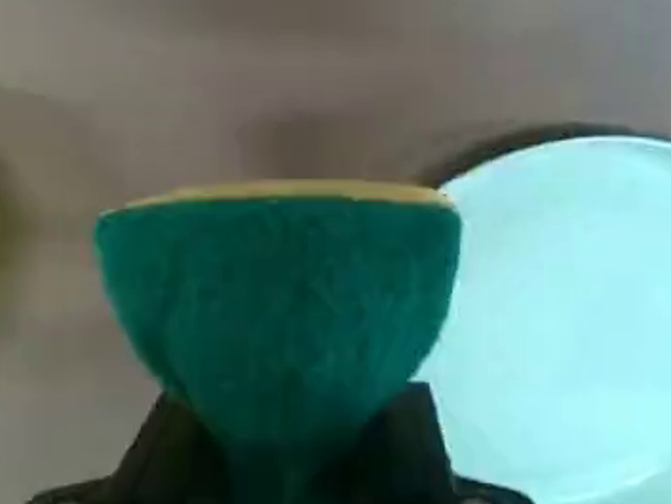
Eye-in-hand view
Could you estimate how much farther pixel <569, 499> is from the camera than the sponge at <278, 286> (m)?
0.204 meters

Is pixel <120, 111> further away from the camera than pixel <641, 377>? Answer yes or no.
no

Which is further off, pixel <179, 263> or pixel <27, 457>?
pixel <27, 457>

What distance separates pixel <316, 278> from the camera (m)?
0.116 meters

What's the length of the vector from pixel <569, 499> to the sponge at <278, 286> (m)?
0.251 meters

Please estimate how far pixel <27, 457> lies from pixel <641, 377>. Use m.
0.252 meters

